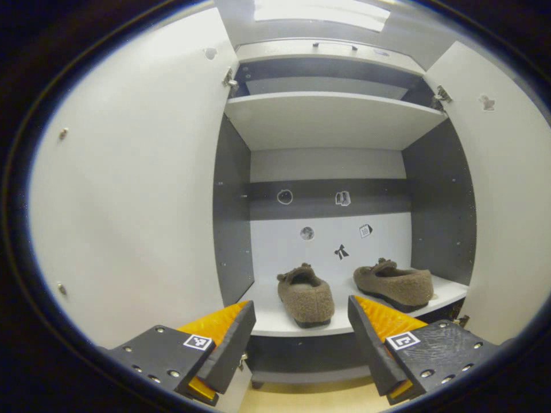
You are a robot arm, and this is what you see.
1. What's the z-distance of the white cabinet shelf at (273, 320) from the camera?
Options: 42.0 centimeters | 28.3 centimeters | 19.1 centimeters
28.3 centimeters
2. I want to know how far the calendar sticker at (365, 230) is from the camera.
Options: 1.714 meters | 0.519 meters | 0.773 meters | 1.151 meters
0.519 meters
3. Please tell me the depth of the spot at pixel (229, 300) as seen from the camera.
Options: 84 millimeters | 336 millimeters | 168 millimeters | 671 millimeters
336 millimeters
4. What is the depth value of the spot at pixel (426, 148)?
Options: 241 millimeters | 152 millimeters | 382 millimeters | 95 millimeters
382 millimeters
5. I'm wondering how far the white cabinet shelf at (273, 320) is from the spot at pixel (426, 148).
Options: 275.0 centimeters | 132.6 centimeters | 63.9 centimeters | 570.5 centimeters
63.9 centimeters
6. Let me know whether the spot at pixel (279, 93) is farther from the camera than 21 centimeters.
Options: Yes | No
Yes
